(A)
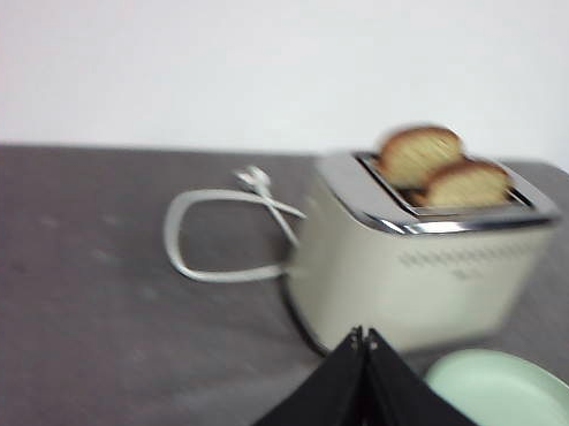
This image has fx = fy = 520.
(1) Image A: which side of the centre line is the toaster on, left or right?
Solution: Right.
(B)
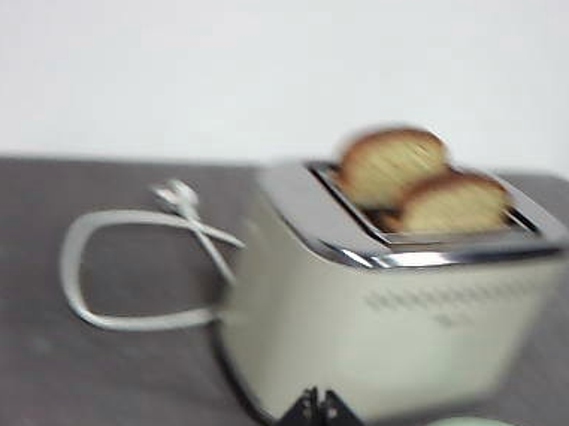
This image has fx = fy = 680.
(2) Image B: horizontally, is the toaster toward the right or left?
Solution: Right.
